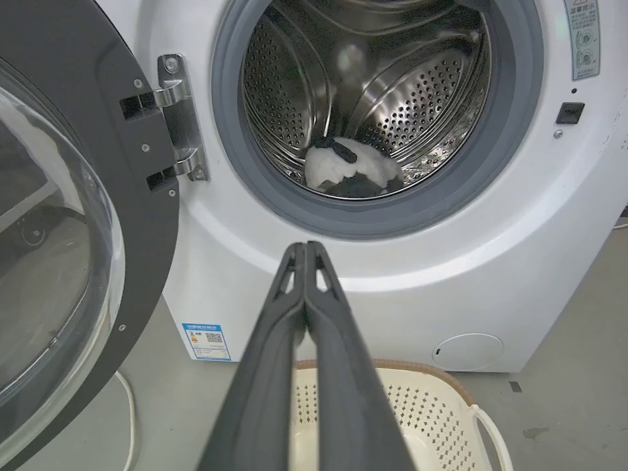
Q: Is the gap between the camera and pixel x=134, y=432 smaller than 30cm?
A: no
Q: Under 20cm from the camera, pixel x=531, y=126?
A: no
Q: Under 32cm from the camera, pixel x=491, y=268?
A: no
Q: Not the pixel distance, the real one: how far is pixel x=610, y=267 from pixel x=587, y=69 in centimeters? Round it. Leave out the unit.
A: 76
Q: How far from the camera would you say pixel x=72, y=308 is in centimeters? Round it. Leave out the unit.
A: 30
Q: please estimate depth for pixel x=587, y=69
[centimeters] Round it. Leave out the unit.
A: 31
